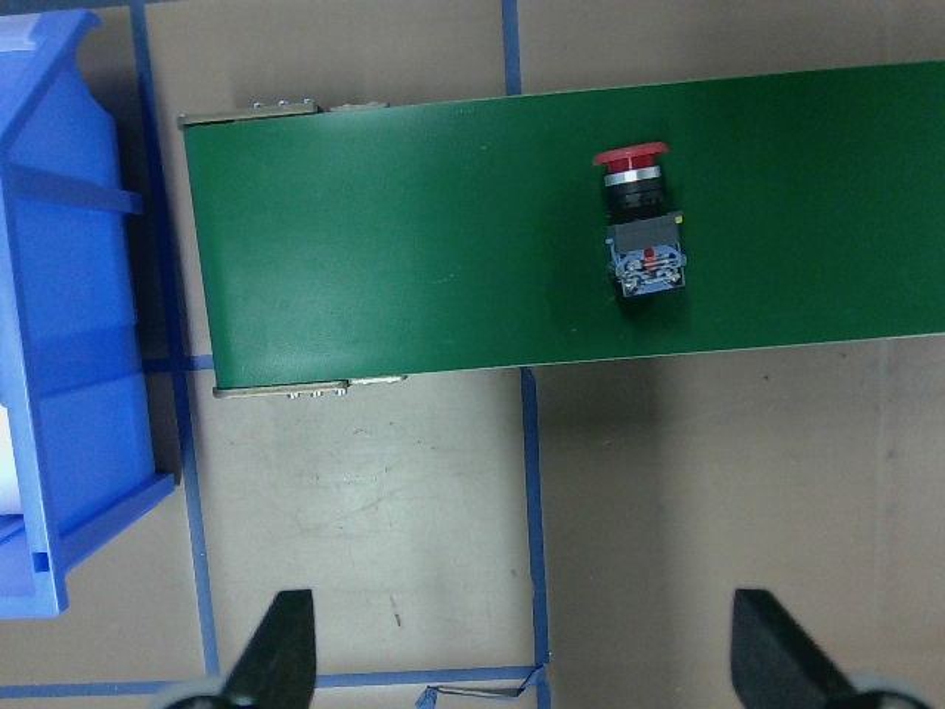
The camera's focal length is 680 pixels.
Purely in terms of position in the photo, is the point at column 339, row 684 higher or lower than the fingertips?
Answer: lower
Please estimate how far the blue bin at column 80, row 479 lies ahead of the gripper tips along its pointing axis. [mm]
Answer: 219 millimetres
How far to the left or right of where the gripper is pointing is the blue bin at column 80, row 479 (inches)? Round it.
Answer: left: 9 inches
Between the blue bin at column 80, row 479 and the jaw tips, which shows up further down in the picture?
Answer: the jaw tips
